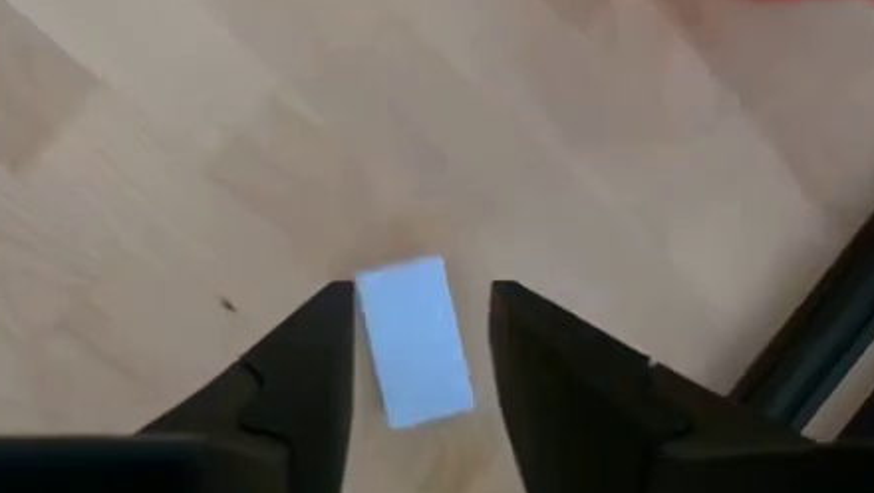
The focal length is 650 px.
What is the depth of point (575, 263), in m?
0.27
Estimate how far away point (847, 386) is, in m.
0.28
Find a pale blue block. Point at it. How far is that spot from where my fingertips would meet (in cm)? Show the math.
Where the fingertips would meet: at (421, 307), depth ≈ 10.9 cm
Pale blue block: at (406, 301), depth ≈ 24.5 cm
Forward = object depth - fingertip depth = 24.5 - 10.9 = 13.6 cm
Right of the fingertips ≈ 0.7 cm
Down from the fingertips ≈ 2.1 cm
Straight-line distance = √(forward² + right² + down²) = √(13.6² + 0.7² + 2.1²) = 13.8 cm
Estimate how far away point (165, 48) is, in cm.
24.5
